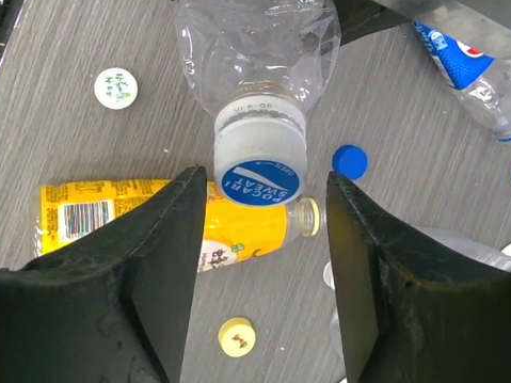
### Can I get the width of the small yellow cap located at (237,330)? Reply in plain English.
3.1 centimetres wide.

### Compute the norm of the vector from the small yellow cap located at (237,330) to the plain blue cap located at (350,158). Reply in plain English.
Somewhere around 17.4 centimetres.

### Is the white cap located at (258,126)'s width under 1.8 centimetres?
No

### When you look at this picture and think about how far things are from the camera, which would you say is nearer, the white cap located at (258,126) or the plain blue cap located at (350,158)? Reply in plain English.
That's the white cap.

